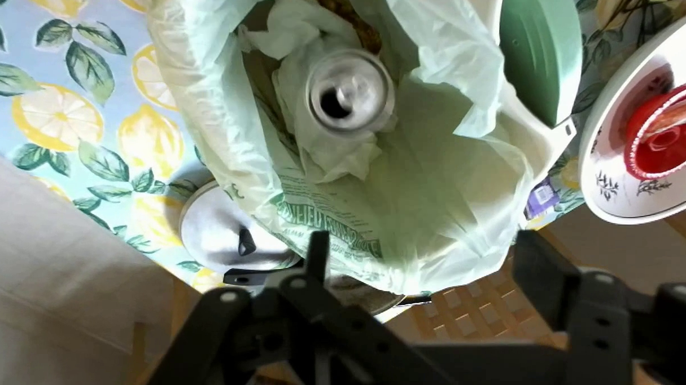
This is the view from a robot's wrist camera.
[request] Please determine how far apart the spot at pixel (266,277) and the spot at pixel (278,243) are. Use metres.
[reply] Approximately 0.049m.
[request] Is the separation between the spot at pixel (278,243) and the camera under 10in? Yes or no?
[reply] no
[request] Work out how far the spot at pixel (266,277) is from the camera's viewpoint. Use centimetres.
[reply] Roughly 53.4cm from the viewpoint.
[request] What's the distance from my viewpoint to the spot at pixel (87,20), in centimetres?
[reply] 39.0cm.
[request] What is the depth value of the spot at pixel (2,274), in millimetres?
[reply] Looks like 1343mm.
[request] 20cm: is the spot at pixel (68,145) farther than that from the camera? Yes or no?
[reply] yes
